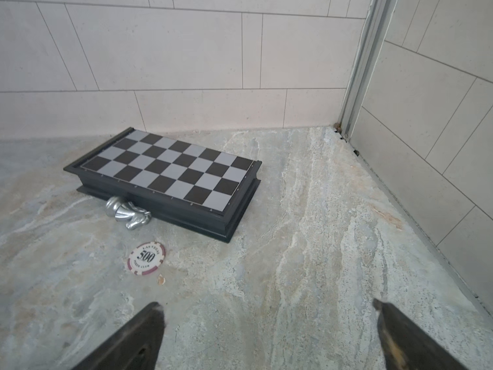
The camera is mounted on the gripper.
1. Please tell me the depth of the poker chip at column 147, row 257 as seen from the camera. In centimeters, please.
That's 26.3 centimeters.
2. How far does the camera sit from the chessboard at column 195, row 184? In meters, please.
0.302 meters from the camera.
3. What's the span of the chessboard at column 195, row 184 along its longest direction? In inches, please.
My estimate is 9.9 inches.
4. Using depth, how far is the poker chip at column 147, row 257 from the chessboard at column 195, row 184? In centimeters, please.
Just about 10.0 centimeters.
